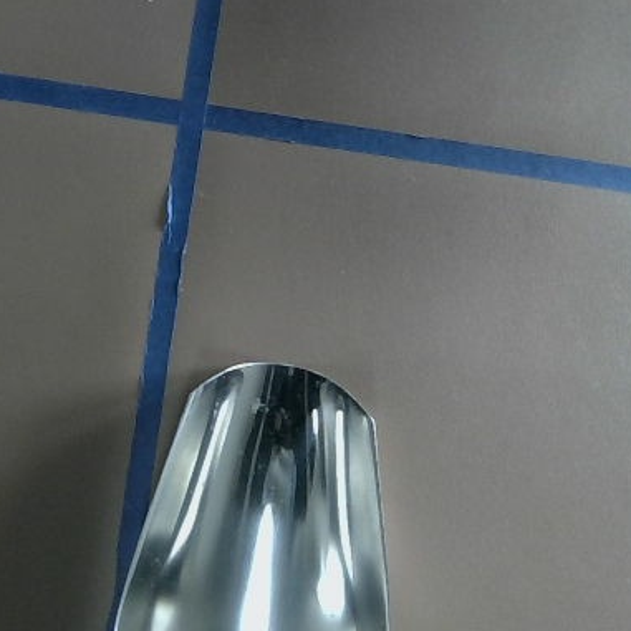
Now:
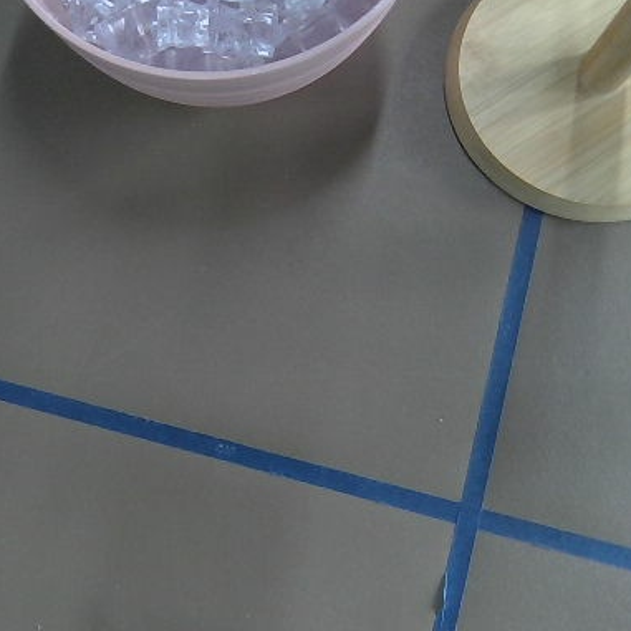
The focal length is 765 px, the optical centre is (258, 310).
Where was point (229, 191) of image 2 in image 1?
out of view
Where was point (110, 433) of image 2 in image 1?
out of view
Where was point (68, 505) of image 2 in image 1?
out of view
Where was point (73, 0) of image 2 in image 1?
out of view
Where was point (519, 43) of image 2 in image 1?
out of view
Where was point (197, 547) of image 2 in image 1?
out of view
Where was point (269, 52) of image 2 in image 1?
out of view
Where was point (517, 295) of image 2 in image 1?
out of view
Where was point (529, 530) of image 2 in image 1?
[264, 123]
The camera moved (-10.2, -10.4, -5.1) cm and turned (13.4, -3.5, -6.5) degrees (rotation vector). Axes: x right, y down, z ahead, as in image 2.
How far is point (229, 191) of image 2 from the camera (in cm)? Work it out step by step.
Same point in image 1: out of view, so can't triangulate
Depth ≈ 39.8 cm
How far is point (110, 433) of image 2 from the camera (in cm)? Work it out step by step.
Same point in image 1: out of view, so can't triangulate
Depth ≈ 37.5 cm
